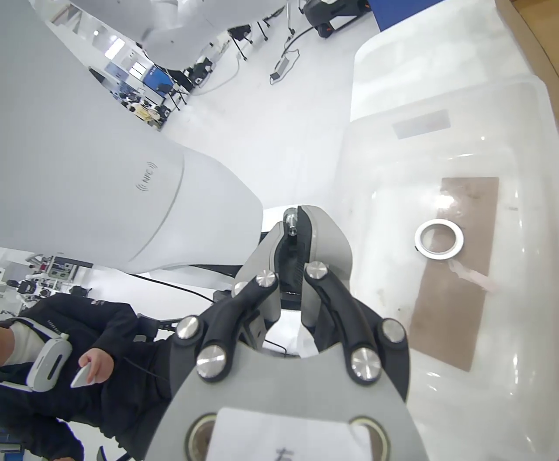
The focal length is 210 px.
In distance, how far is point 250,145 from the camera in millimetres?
2342

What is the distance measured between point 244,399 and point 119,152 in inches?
11.52

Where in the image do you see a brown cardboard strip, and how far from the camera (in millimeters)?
(457, 282), 227 millimeters

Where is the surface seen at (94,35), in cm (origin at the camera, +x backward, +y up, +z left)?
(-378.3, 387.3, 406.0)

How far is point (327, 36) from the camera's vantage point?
7.538 feet

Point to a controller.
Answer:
(83, 371)

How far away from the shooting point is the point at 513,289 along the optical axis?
19.7cm

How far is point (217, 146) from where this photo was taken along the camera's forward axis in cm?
283.7

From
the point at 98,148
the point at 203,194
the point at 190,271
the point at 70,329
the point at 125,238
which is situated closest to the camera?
the point at 98,148

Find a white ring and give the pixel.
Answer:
(439,239)

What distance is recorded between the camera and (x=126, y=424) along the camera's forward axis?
0.652 metres

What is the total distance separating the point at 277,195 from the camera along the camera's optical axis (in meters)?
1.807

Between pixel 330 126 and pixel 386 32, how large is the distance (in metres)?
1.369

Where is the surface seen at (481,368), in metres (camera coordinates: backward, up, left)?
(-0.189, -0.143, -0.187)

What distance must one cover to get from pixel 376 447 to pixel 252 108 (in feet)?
10.001

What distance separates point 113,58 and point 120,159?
20.345ft

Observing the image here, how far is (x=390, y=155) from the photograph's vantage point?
1.048 ft

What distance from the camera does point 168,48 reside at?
0.397 m

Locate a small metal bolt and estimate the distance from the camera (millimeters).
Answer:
[290, 219], 125 millimeters

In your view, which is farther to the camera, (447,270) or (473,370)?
(447,270)

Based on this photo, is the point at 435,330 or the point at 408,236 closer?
the point at 435,330
